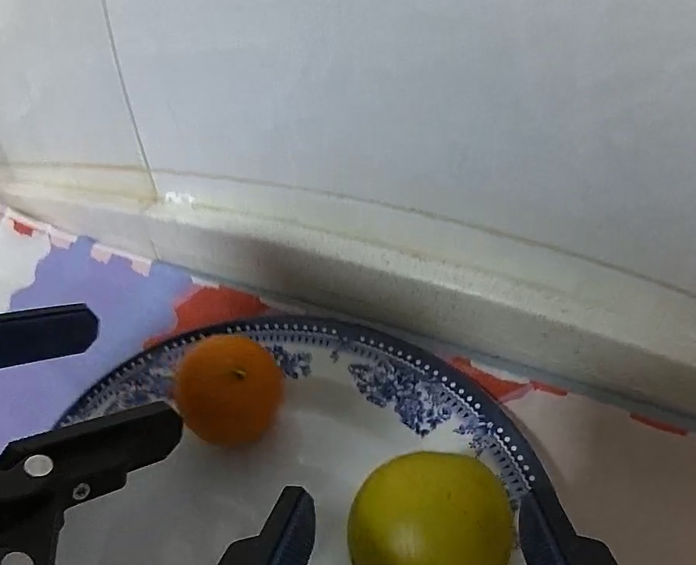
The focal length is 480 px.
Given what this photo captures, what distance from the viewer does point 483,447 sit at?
15.7 cm

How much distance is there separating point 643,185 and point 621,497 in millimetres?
110

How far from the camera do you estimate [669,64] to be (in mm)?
101

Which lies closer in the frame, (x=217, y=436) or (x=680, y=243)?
(x=680, y=243)

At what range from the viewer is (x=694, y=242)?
0.421 ft

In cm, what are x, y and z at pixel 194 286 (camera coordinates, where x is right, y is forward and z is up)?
(-8.1, 24.6, 0.0)

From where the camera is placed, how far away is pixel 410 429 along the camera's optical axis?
0.171 metres

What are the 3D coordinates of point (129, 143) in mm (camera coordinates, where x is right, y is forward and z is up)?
(-120, 237, 79)

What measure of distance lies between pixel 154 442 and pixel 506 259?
13.4 cm

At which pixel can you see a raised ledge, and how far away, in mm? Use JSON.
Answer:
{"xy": [567, 299], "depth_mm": 163}

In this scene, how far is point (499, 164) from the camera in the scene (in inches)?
5.98

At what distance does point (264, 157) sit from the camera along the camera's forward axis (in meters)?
0.201

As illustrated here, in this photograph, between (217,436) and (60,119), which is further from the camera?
(60,119)

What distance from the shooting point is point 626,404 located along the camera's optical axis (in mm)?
160

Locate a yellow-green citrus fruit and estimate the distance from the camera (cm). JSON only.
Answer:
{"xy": [430, 534], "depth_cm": 10.6}

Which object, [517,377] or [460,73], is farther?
[517,377]

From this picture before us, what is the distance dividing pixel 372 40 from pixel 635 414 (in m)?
0.167

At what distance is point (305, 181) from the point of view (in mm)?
199

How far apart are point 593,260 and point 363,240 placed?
9.1 centimetres
